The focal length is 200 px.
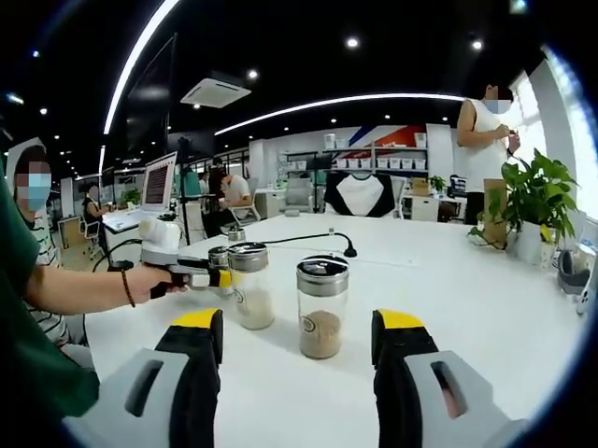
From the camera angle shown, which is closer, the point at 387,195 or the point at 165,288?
the point at 165,288

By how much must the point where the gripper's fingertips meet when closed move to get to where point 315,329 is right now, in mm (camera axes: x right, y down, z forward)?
(8, 57, 60)

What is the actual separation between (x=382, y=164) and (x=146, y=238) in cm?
500.0

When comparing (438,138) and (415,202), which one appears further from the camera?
(438,138)

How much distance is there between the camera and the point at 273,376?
171mm

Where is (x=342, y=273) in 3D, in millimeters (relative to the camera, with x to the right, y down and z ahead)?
(42, 46, 178)

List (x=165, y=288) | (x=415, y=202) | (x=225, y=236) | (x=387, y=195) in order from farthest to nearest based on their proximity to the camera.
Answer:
(x=415, y=202)
(x=387, y=195)
(x=225, y=236)
(x=165, y=288)

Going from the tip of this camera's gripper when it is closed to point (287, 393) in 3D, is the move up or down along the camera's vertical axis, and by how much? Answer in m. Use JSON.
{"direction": "down", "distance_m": 0.120}

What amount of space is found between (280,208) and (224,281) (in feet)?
10.686

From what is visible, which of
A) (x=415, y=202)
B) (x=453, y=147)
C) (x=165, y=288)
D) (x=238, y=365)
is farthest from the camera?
(x=453, y=147)

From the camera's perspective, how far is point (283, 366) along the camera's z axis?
0.613 ft

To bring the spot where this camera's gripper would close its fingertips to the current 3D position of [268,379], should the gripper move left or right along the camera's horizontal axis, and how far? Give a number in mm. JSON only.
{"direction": "left", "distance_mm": 43}

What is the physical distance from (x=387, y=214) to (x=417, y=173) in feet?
12.450

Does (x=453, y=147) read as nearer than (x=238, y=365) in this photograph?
No

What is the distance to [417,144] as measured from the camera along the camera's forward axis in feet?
12.700

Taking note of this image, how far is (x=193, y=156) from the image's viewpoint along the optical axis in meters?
1.734

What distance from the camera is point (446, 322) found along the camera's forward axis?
0.211 metres

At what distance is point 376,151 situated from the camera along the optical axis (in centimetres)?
454.4

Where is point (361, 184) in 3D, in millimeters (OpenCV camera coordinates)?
(428, -265, 1256)

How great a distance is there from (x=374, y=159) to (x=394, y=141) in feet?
2.627

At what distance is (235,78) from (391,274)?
3.192 meters

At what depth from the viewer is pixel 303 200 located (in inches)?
139.71

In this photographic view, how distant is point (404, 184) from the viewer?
183.5cm

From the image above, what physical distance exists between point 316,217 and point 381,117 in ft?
15.715

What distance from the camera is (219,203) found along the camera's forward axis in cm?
213.3

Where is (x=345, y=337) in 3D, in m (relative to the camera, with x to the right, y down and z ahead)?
(0.065, 0.154, 0.231)

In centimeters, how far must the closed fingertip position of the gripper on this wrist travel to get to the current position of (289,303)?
21.0
